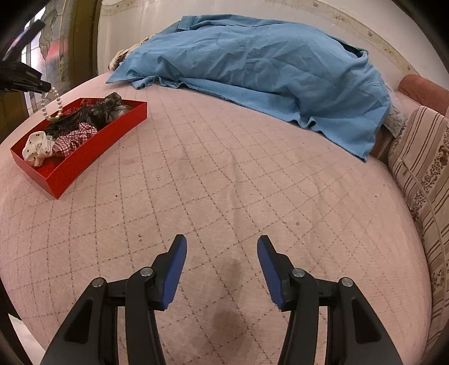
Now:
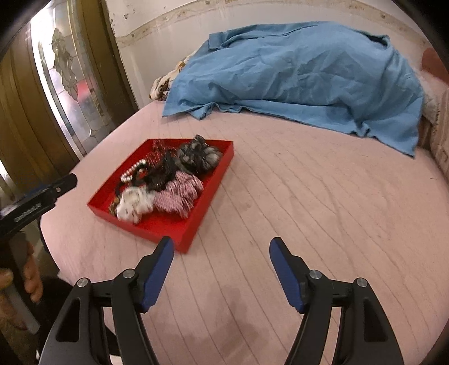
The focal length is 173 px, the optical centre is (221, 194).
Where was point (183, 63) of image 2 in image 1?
[147, 38]
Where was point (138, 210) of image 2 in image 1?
[38, 153]
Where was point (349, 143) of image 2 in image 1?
[285, 130]
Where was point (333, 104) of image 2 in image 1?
[279, 93]
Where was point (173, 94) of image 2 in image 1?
[125, 65]
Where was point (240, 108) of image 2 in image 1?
[180, 84]
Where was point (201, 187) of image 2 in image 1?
[94, 137]
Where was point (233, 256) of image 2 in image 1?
[92, 207]
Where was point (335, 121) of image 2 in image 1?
[276, 109]
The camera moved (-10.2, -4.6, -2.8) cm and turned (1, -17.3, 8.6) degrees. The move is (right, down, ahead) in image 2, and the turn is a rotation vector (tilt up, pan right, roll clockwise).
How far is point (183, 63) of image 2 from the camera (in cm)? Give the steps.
Match in image 1: (147, 38)
Lens distortion: too large to triangulate
Estimated depth ≈ 65.7 cm
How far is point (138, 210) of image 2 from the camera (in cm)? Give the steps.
Match in image 1: (38, 153)
Lens distortion: too large to triangulate
Estimated depth ≈ 24.7 cm
